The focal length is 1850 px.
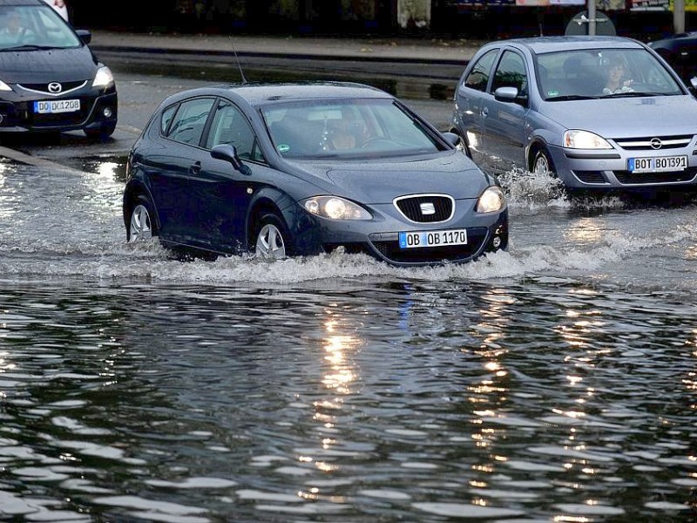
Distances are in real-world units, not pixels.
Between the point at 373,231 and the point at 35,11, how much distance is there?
13897 millimetres

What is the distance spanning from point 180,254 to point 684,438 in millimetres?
6805

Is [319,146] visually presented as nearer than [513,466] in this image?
No

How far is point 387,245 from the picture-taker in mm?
12078

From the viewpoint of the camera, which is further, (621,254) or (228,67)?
(228,67)

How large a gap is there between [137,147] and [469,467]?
7896 millimetres

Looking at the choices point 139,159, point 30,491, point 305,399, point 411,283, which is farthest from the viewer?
point 139,159

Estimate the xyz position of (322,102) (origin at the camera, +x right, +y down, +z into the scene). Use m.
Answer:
(-0.19, -1.15, 13.39)

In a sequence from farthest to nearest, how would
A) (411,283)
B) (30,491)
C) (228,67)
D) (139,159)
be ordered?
(228,67), (139,159), (411,283), (30,491)

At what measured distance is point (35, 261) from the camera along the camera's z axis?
44.4 feet

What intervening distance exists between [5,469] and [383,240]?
204 inches

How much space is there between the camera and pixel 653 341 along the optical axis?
994cm

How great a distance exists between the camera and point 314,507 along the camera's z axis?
648 cm

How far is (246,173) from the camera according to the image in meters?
12.7

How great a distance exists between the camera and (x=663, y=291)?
1168cm

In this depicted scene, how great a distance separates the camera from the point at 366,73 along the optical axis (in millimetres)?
32969

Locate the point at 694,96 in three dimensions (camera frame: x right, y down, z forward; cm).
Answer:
(356, -170, 1902)

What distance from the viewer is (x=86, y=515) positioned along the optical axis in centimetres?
643

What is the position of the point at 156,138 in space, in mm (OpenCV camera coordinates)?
(-1489, -956, 14336)

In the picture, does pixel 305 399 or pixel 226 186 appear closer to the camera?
pixel 305 399

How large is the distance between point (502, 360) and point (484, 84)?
32.3ft

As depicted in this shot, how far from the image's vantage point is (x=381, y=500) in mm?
6562

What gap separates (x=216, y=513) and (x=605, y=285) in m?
6.00
